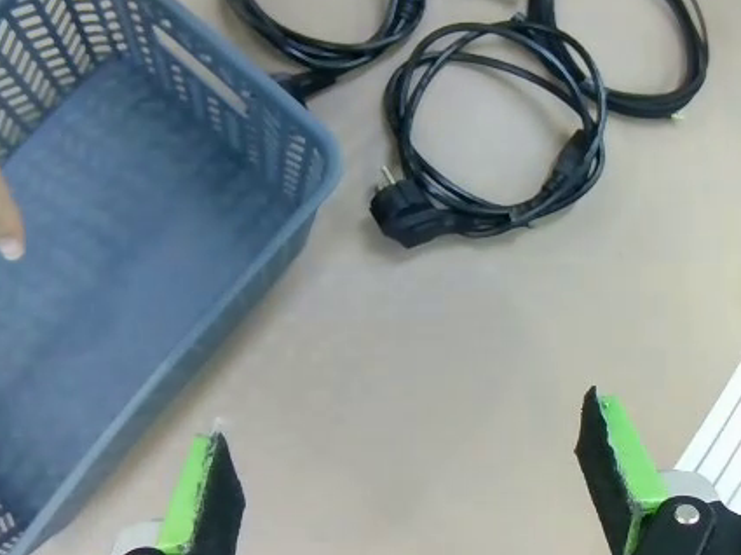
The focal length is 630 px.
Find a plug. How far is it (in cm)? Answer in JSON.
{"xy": [403, 212], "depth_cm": 38.9}
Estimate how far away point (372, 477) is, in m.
0.387
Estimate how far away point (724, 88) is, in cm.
49.6
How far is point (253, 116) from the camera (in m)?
0.329
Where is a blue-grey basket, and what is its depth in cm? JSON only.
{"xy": [169, 177], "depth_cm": 39.4}
